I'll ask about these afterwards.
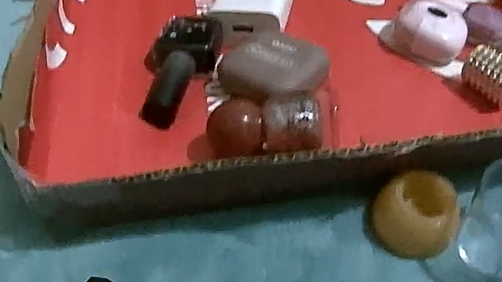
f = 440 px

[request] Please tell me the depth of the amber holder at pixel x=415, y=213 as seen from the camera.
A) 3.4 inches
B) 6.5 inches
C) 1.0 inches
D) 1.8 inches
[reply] B
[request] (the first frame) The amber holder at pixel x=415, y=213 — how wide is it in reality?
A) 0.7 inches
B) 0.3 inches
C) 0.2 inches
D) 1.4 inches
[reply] D
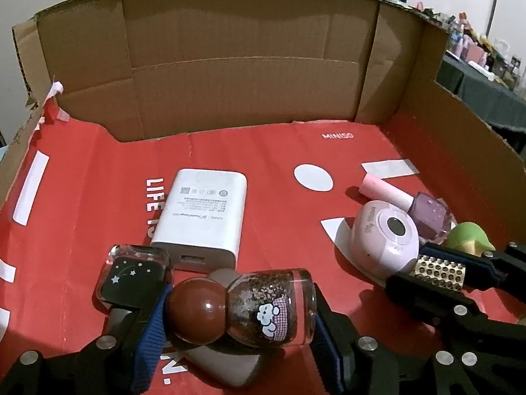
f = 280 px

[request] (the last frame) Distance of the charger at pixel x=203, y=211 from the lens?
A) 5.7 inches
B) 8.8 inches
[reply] A
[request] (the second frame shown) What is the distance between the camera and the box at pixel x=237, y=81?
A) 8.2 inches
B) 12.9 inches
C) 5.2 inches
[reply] A
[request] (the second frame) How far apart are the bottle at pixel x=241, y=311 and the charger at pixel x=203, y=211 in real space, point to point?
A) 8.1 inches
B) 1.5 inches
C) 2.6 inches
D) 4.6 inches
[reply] C
